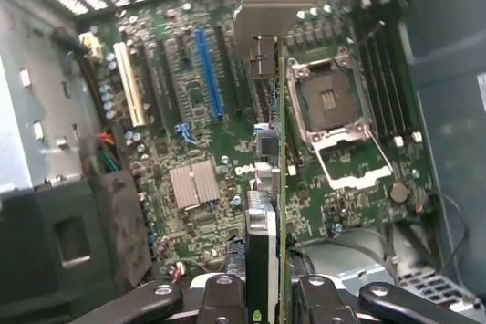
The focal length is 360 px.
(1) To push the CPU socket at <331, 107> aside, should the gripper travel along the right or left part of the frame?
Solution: Right.
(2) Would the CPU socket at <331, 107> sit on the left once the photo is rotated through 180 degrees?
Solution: Yes.
